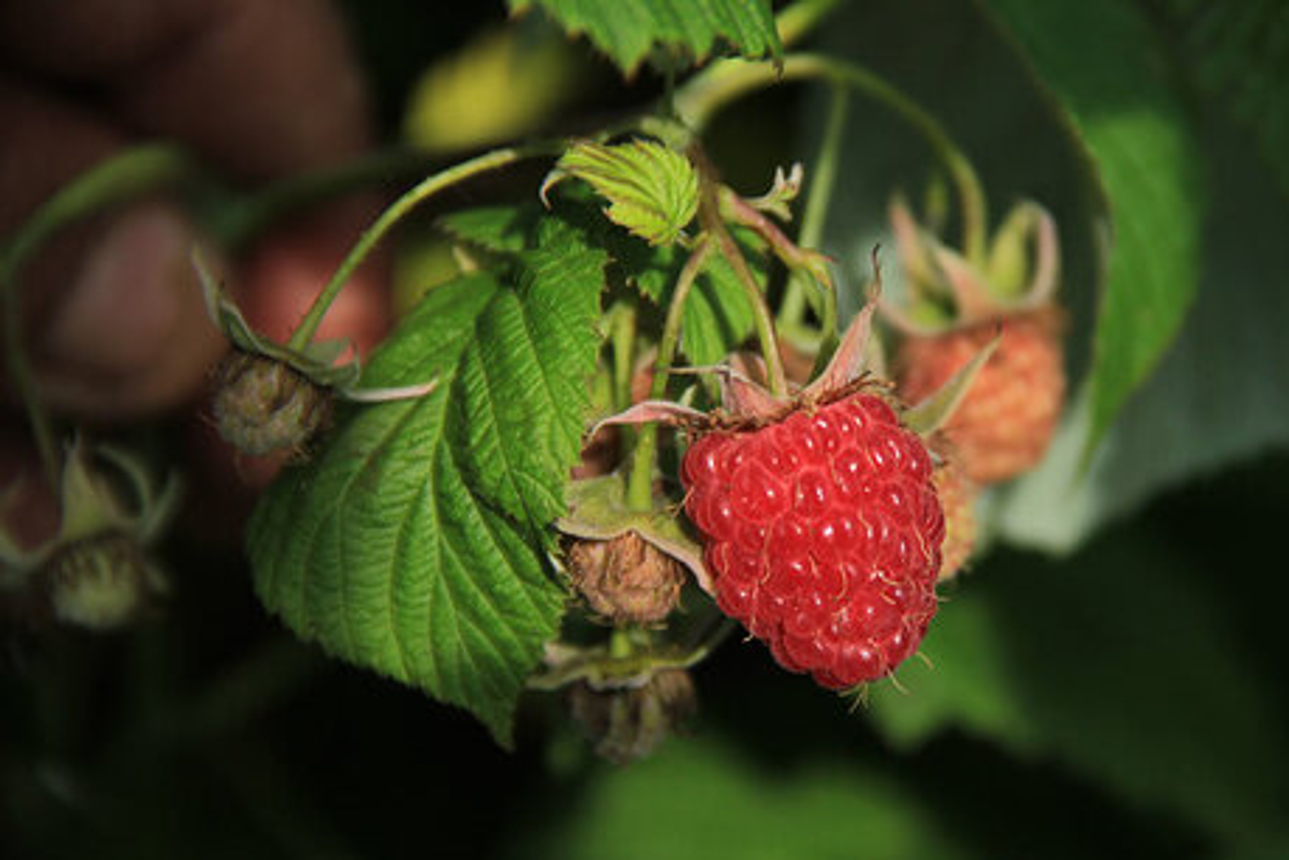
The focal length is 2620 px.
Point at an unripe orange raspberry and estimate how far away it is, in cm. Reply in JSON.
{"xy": [998, 389], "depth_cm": 21.2}
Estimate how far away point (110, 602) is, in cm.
20.8
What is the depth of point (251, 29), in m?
0.295
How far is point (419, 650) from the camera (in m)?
0.189
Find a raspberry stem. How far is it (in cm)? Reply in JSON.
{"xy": [866, 82], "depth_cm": 20.3}
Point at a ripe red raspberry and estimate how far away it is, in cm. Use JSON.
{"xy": [821, 535], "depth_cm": 18.4}
